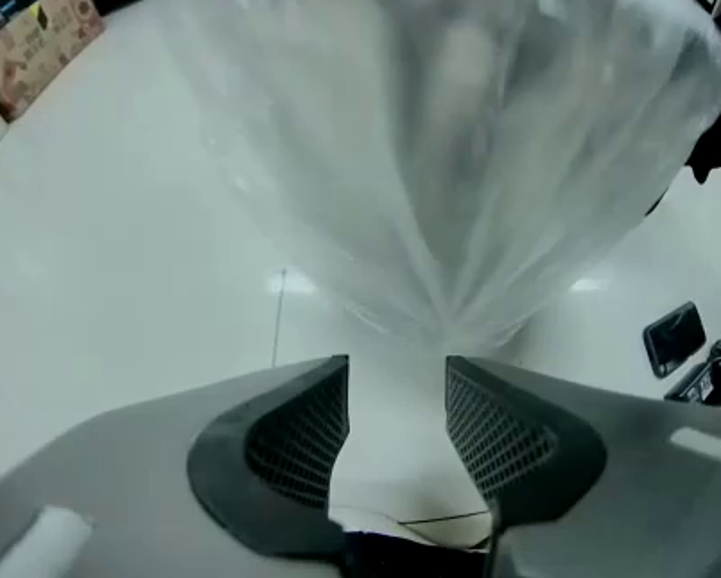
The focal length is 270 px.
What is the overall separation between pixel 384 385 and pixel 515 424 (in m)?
0.23

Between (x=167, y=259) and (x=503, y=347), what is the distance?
43.0cm

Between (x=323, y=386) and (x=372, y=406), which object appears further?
(x=372, y=406)

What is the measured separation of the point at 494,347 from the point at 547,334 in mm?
76

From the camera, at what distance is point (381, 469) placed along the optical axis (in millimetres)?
261

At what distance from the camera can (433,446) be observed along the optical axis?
264mm

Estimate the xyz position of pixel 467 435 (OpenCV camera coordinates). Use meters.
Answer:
(0.036, 0.054, 0.090)

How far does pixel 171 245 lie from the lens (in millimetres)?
331

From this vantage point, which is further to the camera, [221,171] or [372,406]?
[221,171]

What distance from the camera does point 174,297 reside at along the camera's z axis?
0.31 m

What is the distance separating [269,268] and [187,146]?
0.29m

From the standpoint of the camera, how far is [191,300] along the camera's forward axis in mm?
311

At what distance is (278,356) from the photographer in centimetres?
29.3

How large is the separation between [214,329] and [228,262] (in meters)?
0.08

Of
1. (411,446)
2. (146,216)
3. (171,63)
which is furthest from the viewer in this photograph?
(171,63)

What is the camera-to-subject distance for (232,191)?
364 millimetres

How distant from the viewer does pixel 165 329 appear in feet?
0.99

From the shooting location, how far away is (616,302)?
298 mm

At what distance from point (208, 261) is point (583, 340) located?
1.597ft

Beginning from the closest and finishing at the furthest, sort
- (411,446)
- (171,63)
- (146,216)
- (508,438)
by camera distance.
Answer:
(508,438) → (411,446) → (146,216) → (171,63)

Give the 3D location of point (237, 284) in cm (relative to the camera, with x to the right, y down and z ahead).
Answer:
(-14.6, -0.2, 31.6)

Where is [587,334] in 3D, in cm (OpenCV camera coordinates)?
(29.1, 7.4, 28.9)
